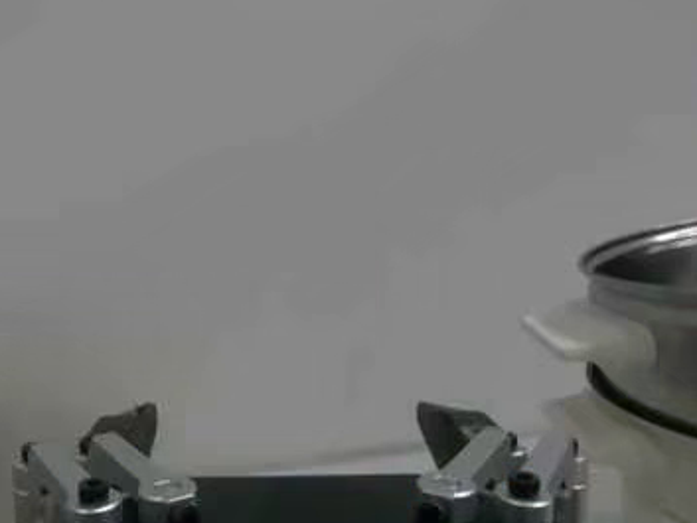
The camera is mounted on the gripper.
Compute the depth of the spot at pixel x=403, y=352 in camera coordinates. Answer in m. 0.699
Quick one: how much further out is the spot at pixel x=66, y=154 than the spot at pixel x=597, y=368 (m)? 0.228
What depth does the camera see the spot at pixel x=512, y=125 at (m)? 0.669
